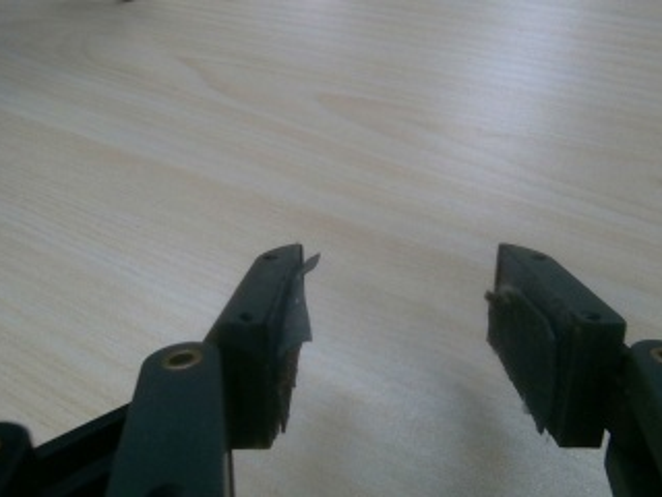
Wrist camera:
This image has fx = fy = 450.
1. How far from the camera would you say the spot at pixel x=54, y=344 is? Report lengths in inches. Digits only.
5.7
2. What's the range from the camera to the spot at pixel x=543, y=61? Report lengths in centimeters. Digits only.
20.7
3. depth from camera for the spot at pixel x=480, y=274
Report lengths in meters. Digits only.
0.141
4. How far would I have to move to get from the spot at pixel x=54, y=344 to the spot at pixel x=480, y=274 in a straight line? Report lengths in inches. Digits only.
5.3
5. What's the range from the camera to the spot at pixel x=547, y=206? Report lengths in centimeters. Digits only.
15.4
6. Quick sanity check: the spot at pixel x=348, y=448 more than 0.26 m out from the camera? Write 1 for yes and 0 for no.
0
